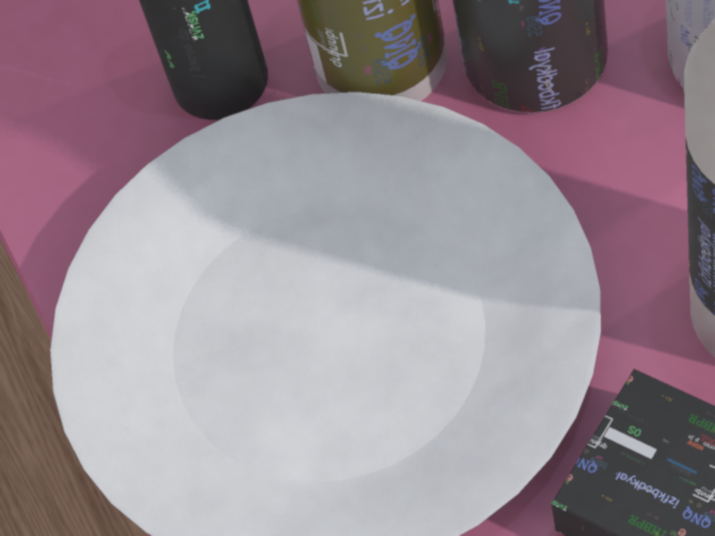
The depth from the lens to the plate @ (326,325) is 42 in.
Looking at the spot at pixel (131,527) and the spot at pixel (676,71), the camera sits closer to the spot at pixel (676,71).
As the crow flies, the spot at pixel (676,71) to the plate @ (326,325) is 9 in.
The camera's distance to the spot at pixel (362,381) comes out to 42 in.
